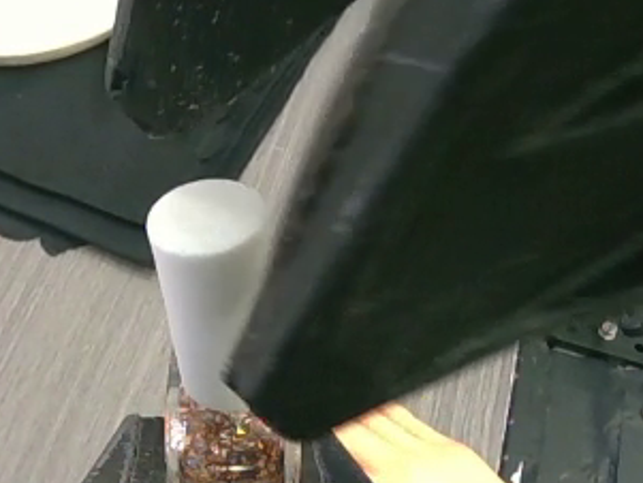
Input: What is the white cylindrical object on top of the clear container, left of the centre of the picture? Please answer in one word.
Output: Cap
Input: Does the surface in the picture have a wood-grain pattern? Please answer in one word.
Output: Yes
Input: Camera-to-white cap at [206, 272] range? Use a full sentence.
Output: In camera coordinates, the white cap at [206, 272] has a depth of 10.1 cm.
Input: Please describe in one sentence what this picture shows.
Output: A clear container of reddish-brown flakes with a tall white cap stands among black gripper parts over a grey wood-grain surface, with a dark object blurred in the foreground and part of an orange-toned object at the bottom.
